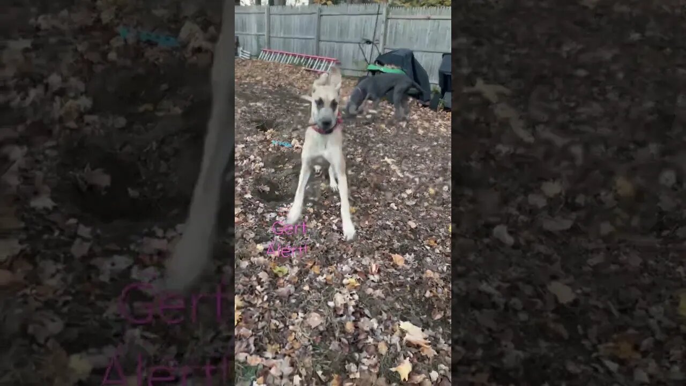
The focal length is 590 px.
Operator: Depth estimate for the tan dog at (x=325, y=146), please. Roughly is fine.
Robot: 3.4 m from the camera.
